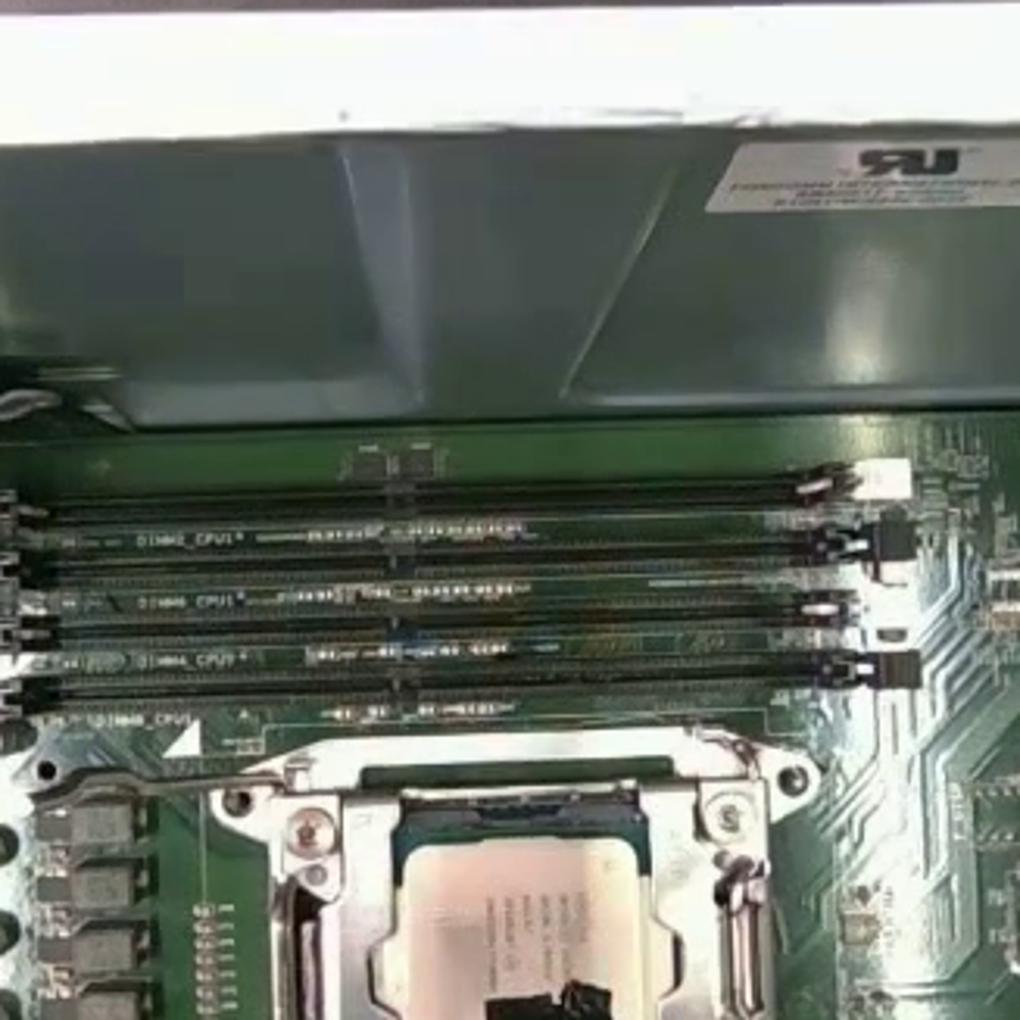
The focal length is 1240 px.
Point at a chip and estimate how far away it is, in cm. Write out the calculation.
Pixel: (528, 915)
Edges: (383, 981), (650, 956)
Apparent span = sqrt((650 - 383)^2 + (981 - 956)^2) = 268 px
Physical span: about 4.4 cm
Distance = focal length * physical span / apparent span = 1240 * 4.4 / 268 = 20.4 cm
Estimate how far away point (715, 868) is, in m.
0.205
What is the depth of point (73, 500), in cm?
20.8
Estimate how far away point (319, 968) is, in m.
0.203
